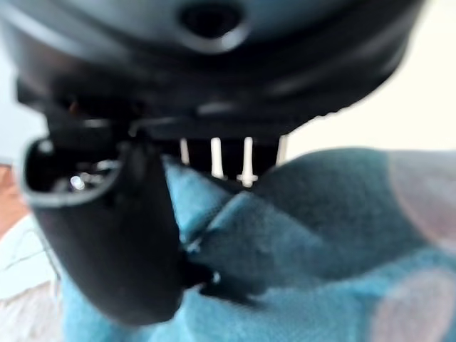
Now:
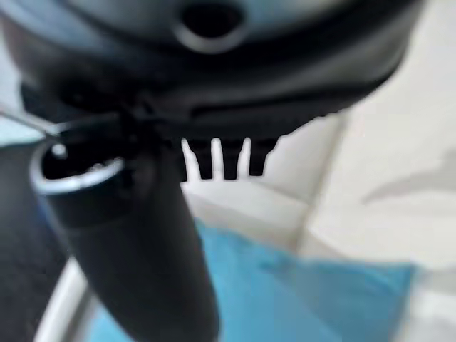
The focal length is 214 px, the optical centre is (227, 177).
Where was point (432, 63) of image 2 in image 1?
hidden
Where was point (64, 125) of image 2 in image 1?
on the gripper
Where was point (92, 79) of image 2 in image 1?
on the gripper
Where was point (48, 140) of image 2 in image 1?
on the gripper
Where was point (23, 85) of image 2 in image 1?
on the gripper
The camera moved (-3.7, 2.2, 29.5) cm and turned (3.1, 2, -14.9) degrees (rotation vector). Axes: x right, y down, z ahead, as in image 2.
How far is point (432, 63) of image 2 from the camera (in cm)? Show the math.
Match in image 1: hidden, so can't triangulate
Depth by eye ≈ 34.9 cm
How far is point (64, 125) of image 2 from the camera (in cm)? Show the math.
Match in image 1: it moves with the camera, so can't triangulate
Depth by eye ≈ 5.6 cm
